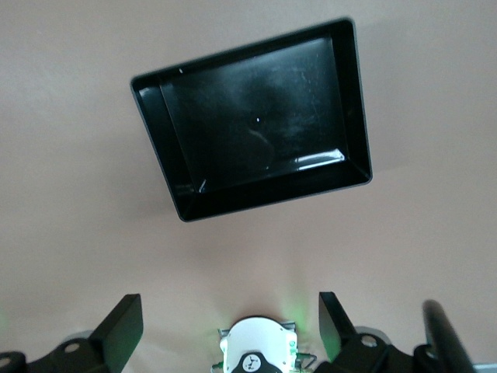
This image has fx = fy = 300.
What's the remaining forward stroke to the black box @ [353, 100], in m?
0.318
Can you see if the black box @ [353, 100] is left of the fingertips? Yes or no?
no
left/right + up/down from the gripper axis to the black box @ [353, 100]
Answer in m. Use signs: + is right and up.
[0.173, 0.159]
